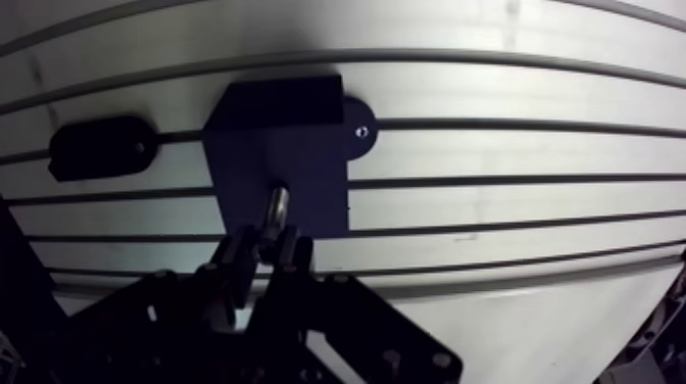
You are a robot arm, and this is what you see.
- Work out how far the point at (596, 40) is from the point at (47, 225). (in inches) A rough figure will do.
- 20 inches
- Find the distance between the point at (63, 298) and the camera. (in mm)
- 373 millimetres
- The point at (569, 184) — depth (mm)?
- 297 millimetres
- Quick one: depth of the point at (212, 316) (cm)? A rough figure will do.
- 12 centimetres
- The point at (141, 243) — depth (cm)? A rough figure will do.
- 33 centimetres
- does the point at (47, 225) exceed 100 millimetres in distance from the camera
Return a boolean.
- true
